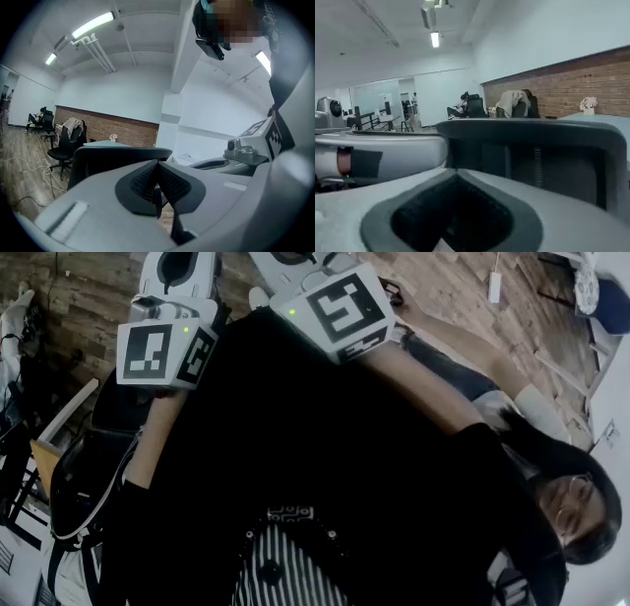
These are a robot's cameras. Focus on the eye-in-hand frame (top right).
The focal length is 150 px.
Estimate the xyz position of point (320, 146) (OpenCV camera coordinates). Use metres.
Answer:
(-0.110, 0.021, 0.081)

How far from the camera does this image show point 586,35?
4.097 feet

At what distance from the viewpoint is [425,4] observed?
2046 millimetres

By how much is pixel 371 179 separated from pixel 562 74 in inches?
95.65

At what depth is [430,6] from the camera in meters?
2.10

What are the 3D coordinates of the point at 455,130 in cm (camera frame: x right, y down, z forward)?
(-2.3, 0.6, 20.7)

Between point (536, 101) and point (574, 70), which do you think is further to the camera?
point (536, 101)

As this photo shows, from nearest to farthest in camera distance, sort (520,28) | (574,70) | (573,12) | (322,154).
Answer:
1. (322,154)
2. (573,12)
3. (574,70)
4. (520,28)

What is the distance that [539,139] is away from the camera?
0.478 ft

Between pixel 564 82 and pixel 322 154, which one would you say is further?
pixel 564 82

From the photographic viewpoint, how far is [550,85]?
7.476 feet

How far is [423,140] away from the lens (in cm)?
11.9

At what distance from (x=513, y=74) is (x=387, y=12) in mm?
3417

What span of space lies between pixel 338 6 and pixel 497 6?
12.106ft

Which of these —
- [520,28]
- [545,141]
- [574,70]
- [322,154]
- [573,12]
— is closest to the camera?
[322,154]

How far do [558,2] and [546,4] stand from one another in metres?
0.21

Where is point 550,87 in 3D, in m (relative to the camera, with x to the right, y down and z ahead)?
(1.282, -0.583, 2.299)

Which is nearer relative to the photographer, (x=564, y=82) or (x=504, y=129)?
(x=504, y=129)

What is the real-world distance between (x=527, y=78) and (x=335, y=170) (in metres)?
3.18

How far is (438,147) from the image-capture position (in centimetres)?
12.5

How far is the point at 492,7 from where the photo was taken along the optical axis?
9.599 ft

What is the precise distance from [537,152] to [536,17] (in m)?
2.54

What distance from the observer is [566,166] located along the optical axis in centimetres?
16.0
